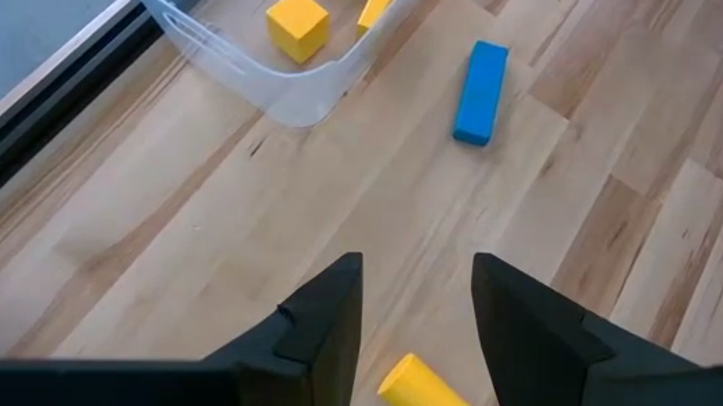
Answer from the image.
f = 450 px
how much farther is the blue bar at column 479, row 91 compared to the yellow cylinder block at column 430, row 401
Round it. Reply in plain English.
=> I'd say 3 inches.
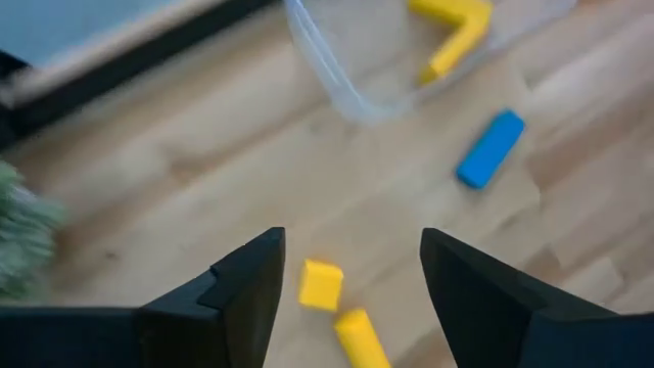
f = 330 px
how much farther is the yellow cylinder at column 359, row 337 compared to the spot at column 60, row 323
Round it. Reply in plain English.
=> I'd say 9 inches.
